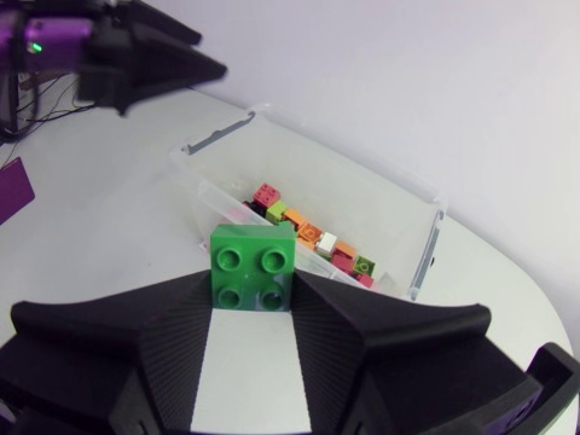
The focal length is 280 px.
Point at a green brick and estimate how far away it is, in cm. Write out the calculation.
Position in the image: (250, 248)
Opposite edges: (210, 267), (293, 267)
Span in the image = 293 - 210 = 83 px
Real span ~ 3.0 cm
Distance from the camera = focal length * real span / span in the image = 280 * 3.0 / 83 = 10.1 cm
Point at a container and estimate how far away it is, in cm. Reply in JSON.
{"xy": [369, 203], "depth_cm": 33.9}
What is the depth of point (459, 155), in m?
0.423
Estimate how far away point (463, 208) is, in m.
0.469
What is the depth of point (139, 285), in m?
0.359
